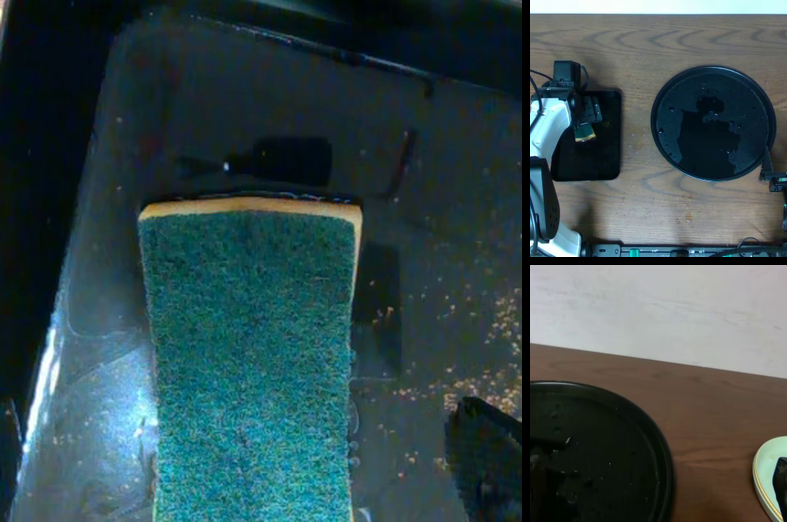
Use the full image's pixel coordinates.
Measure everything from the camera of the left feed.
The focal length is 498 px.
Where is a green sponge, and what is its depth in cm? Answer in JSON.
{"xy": [252, 356], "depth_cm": 11.5}
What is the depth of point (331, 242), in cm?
11.0
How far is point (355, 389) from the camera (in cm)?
14.6
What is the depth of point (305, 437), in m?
0.12
